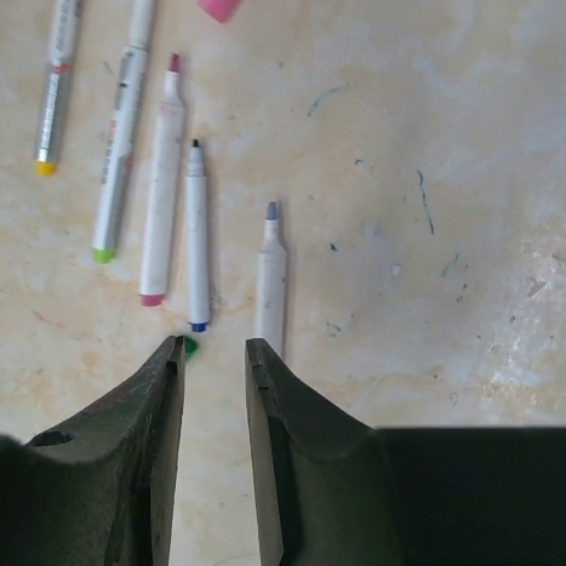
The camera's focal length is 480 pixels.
- Along the approach axis only, how far from the fingertips to the pen at (116, 169)? Use a full sentence.
- Along where the gripper points, the separation between its tips and the pen at (116, 169) is 9.9 centimetres.
- the depth at the pink cap at (213, 3)? Use a full sentence.
- The pink cap at (213, 3) lies at roughly 18.6 centimetres from the camera.
- How far laterally do the gripper fingers have to travel to be aligned with the pen at (116, 169)? Use a full sentence.
- The side offset from the fingertips to the pen at (116, 169) works out to 4.8 centimetres left.
- Tell me the sideways distance I'd have to cover to line up with the pink cap at (213, 3). Use a full sentence.
- The lateral move that lines the hand up with the pink cap at (213, 3) is 0.2 centimetres left.
